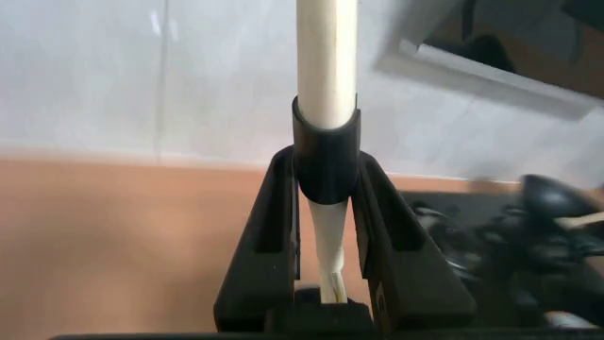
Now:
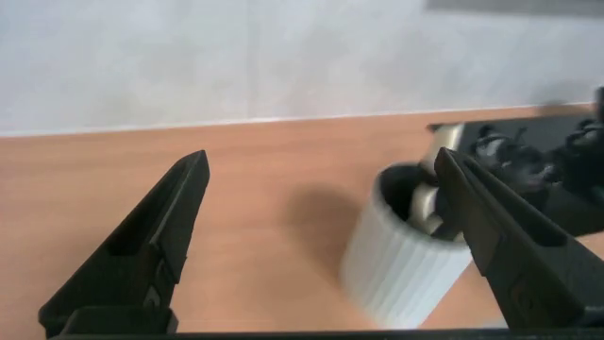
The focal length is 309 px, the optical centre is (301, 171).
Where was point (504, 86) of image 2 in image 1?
[442, 157]
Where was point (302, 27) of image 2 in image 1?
[229, 58]
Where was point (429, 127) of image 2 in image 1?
hidden
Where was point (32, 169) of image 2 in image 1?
out of view
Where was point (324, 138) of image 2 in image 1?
[240, 189]
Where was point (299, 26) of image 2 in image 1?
[225, 57]
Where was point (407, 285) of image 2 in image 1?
out of view
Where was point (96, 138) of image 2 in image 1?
out of view
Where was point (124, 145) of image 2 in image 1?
out of view
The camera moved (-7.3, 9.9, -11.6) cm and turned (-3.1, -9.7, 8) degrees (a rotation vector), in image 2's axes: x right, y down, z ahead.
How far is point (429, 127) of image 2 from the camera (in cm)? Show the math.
In image 1: hidden, so can't triangulate
Depth ≈ 91.8 cm
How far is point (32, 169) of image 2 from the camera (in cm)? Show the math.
In image 1: out of view, so can't triangulate
Depth ≈ 58.8 cm
